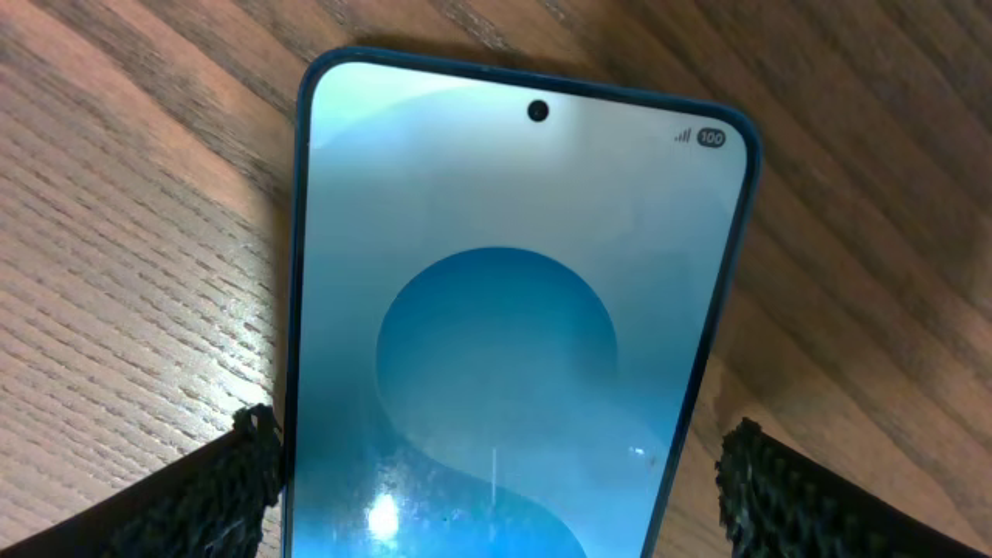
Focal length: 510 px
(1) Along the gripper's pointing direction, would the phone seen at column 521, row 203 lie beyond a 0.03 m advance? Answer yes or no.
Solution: No.
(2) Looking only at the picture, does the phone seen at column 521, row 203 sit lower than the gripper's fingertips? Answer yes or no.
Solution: No.
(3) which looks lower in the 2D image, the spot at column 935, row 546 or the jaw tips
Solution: The spot at column 935, row 546.
